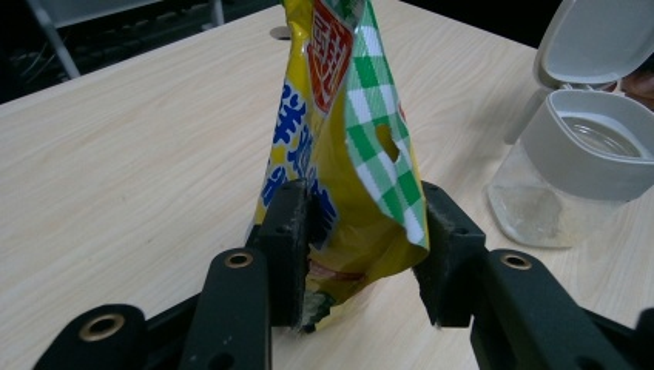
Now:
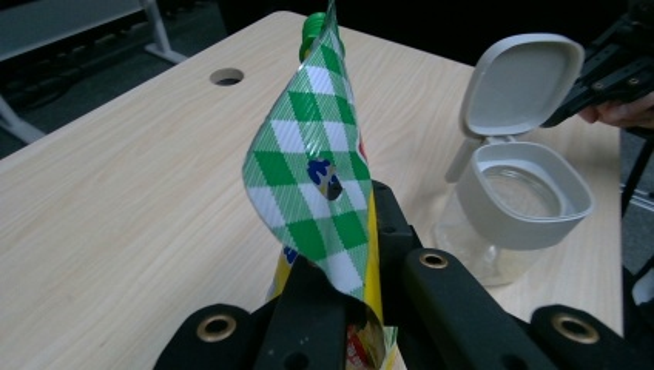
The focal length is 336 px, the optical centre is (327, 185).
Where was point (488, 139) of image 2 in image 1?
[564, 86]
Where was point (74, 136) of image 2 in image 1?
[140, 67]
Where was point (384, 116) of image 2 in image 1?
[441, 83]
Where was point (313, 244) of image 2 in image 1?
on the gripper
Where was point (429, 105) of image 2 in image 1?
[489, 79]
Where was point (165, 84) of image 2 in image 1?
[227, 33]
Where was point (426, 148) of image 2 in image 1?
[483, 116]
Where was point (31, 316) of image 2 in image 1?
[88, 208]
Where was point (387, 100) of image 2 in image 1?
[445, 70]
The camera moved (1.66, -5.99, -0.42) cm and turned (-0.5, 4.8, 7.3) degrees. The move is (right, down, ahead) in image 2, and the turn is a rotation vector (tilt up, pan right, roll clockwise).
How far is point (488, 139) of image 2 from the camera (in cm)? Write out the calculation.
Match in image 1: (564, 86)
Lens distortion: small
With the camera's turn undone = (564, 86) rotated by (0.5, -4.8, -7.3) degrees = (511, 62)
Parallax in y = 62 - 139 = -77 px
Pixels from centre = 62 - 185 = -123 px
Depth = (focal length * move down - pixels from centre * move ahead) / parallax = (336 * (-5.99) - (-123) * (-0.42)) / (-77) = (-2012.64 - 51.66) / (-77) = -2064.3 / (-77) = 26.8 cm
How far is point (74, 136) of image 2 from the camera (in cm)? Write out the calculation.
Match in image 1: (140, 67)
Lens distortion: small
With the camera's turn undone = (140, 67) rotated by (0.5, -4.8, -7.3) degrees = (86, 85)
Parallax in y = 85 - 136 = -51 px
Pixels from centre = 85 - 185 = -100 px
Depth = (focal length * move down - pixels from centre * move ahead) / parallax = (336 * (-5.99) - (-100) * (-0.42)) / (-51) = (-2012.64 - 42) / (-51) = -2054.64 / (-51) = 40.3 cm
